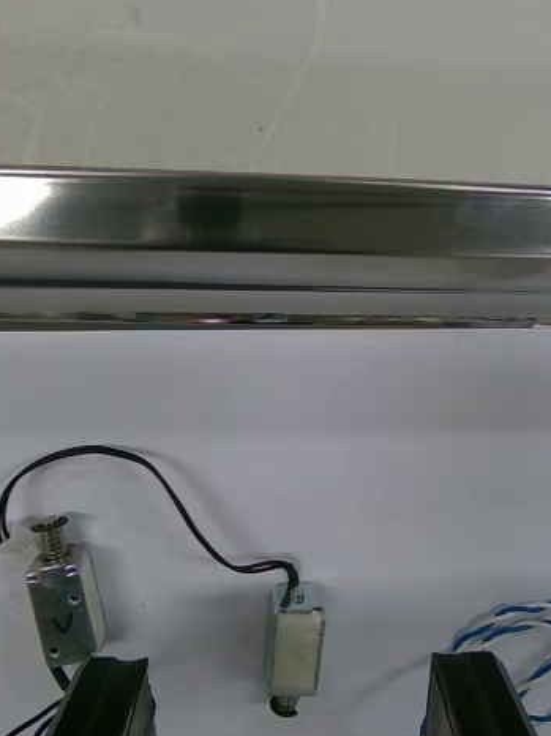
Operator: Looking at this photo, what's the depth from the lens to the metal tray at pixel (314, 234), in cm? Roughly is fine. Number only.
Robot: 10
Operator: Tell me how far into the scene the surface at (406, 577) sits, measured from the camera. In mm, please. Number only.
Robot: 138
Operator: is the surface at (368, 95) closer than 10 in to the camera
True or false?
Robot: True.
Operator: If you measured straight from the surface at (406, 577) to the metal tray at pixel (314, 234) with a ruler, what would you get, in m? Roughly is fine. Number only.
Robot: 0.08
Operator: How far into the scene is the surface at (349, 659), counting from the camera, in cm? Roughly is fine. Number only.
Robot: 14
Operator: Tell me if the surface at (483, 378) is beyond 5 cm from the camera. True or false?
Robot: True.
